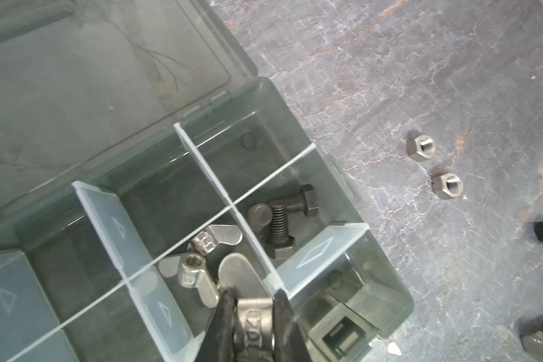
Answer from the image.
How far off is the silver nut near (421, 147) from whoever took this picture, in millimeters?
239 mm
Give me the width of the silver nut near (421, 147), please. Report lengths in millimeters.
30 mm
